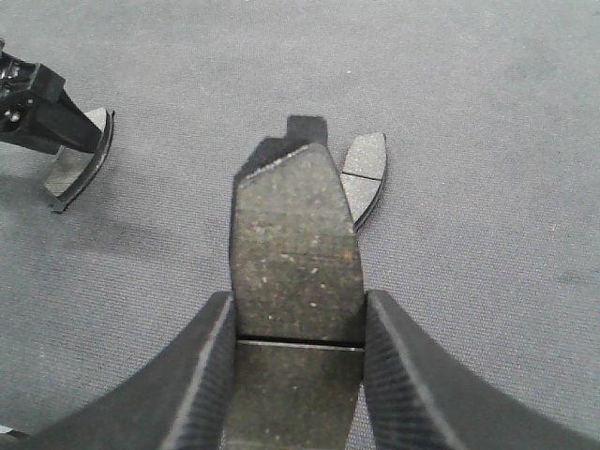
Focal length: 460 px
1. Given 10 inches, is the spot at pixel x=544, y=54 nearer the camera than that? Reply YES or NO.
NO
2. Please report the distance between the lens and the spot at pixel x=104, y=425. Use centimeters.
6.4 centimeters
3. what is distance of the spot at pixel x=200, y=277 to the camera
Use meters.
0.348 meters
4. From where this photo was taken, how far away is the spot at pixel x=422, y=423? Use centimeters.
7.3 centimeters
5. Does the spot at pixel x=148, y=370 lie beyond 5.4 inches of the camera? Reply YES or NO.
NO
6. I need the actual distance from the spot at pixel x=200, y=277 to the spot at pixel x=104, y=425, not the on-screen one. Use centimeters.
28.9 centimeters
